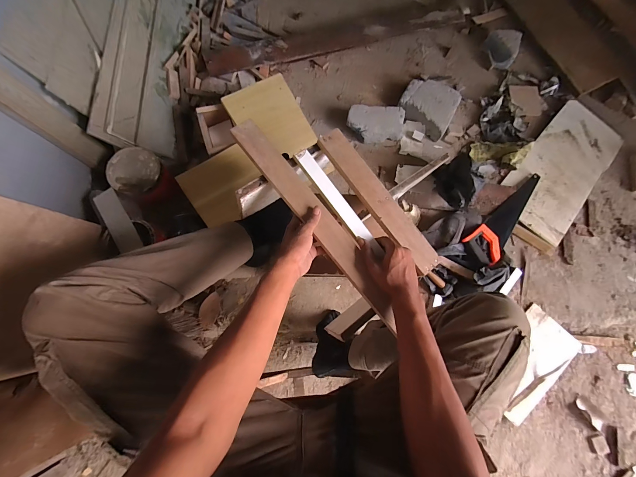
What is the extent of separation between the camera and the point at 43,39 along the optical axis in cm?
72.7

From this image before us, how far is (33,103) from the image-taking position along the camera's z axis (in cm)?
69.1

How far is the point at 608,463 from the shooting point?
33.22 inches

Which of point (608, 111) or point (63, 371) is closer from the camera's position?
point (63, 371)

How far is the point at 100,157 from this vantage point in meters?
0.891

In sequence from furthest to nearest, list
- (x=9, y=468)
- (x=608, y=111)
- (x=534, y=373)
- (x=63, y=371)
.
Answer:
(x=608, y=111) > (x=534, y=373) > (x=9, y=468) > (x=63, y=371)

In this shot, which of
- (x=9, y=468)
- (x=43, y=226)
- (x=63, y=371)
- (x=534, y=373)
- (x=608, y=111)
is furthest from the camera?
(x=608, y=111)

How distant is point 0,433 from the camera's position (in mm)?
514

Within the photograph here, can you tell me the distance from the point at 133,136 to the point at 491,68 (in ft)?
4.464

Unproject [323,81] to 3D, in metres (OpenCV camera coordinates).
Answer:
(0.020, -0.626, 1.118)

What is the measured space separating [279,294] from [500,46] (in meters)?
1.321

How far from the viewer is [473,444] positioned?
13.06 inches

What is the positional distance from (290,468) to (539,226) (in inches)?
42.50

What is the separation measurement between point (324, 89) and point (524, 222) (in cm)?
89.1

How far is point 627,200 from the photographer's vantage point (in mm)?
1011

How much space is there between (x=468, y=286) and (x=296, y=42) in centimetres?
111.7

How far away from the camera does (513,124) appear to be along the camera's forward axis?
1.066 m

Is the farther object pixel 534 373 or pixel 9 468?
pixel 534 373

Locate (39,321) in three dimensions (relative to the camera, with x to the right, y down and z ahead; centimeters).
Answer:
(-38.9, 11.6, 39.1)

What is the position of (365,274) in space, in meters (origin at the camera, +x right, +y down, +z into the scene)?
(0.088, 0.066, 0.515)

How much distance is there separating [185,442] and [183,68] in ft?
3.922

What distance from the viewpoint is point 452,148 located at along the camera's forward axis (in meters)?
1.056

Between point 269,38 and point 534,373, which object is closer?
point 534,373
